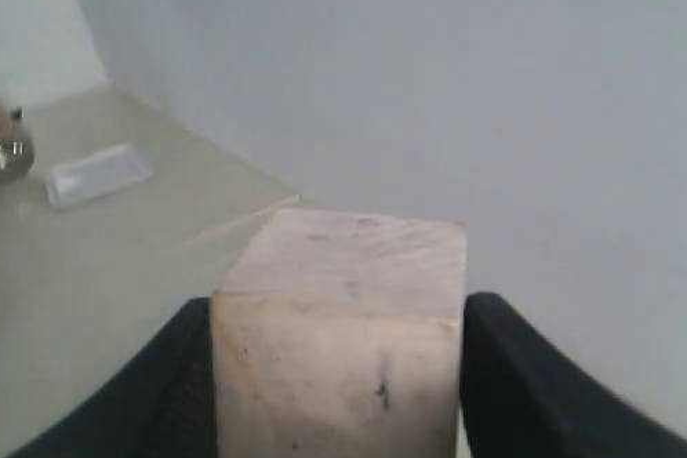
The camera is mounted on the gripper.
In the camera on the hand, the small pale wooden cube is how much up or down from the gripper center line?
up: 1.9 centimetres
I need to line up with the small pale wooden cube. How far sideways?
left: 0.1 centimetres
